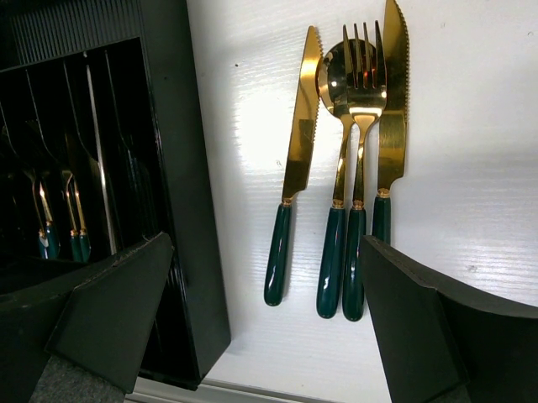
[INFO] the knife at (307, 101) L/R of the fingertips: Right
[INFO] Euclidean distance to the fork at (366, 75) from fingertips: 117 mm
[INFO] remaining stroke from the fingertips to the knife at (307, 101): 107 mm
